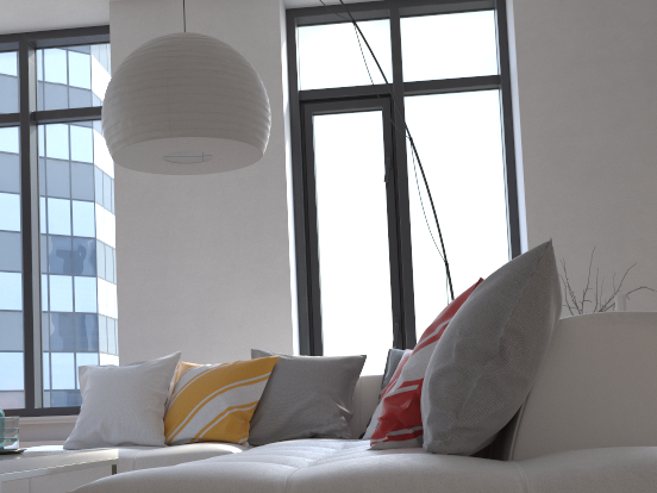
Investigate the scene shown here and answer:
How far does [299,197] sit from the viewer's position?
6.31m

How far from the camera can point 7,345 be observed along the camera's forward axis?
21.1 feet

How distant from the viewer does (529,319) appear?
214 cm

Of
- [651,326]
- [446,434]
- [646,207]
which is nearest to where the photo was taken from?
[446,434]

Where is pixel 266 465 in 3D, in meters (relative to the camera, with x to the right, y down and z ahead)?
(-0.12, 0.43, 2.04)

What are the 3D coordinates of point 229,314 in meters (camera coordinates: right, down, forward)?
(-0.56, 0.38, 5.89)

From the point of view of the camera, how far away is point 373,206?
6400 mm

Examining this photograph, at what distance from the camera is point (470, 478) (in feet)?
5.94

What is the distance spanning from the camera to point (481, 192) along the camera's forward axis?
6363 millimetres

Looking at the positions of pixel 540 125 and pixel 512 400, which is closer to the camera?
pixel 512 400

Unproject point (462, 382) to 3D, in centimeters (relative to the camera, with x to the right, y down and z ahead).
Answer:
(27, 28, 214)

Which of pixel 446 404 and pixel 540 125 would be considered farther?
pixel 540 125

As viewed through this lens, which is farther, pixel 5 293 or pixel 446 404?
pixel 5 293

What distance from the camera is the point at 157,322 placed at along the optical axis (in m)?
5.91

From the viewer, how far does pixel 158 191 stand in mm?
6031

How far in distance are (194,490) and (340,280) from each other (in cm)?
453

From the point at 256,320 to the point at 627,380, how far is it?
147 inches

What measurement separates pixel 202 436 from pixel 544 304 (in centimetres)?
264

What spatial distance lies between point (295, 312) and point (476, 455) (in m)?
3.00

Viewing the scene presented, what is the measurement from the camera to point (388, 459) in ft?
6.42

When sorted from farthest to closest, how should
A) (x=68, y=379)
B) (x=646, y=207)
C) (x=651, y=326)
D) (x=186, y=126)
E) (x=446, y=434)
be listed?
(x=68, y=379)
(x=646, y=207)
(x=186, y=126)
(x=651, y=326)
(x=446, y=434)

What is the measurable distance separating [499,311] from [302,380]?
2596 millimetres

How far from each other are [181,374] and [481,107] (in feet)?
8.77
